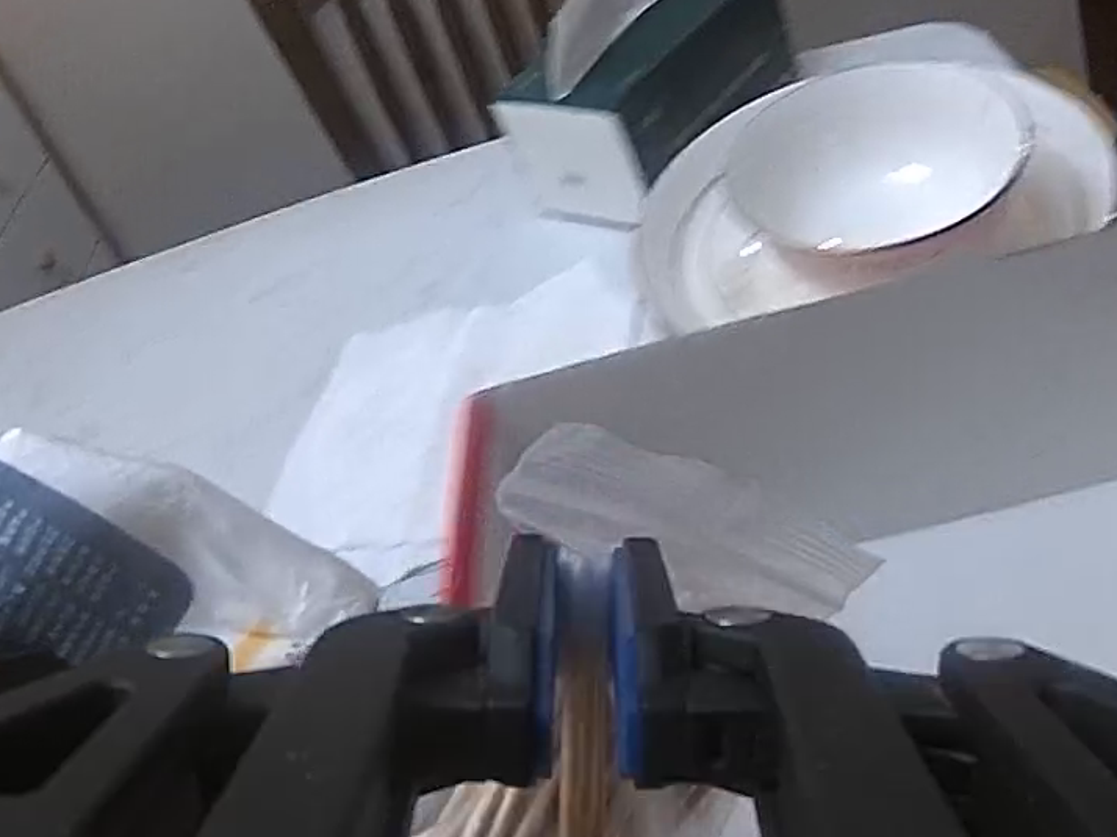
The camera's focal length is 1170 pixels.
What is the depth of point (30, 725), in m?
0.073
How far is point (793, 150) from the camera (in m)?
0.451
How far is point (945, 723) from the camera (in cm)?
8.4
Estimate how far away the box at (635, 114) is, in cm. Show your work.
True span ≈ 15.9 cm
Edges: (525, 176), (784, 33)
Apparent span = √((784 − 525)² + (176 − 33)²) = 296 px
Depth = focal length × true span / apparent span = 1170 × 15.9 / 296 = 62.8 cm
